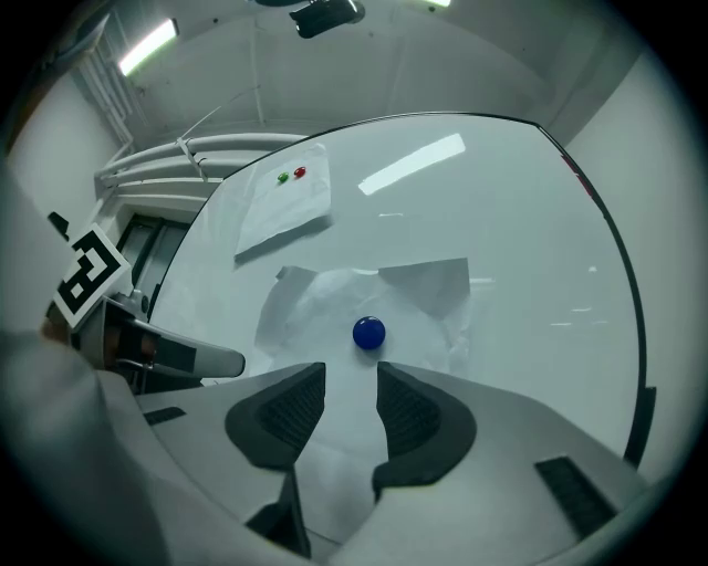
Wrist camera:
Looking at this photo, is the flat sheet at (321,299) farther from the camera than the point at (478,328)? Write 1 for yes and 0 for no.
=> 1
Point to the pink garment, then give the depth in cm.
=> Can't see any pink garment.
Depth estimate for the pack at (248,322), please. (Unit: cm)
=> Not found.
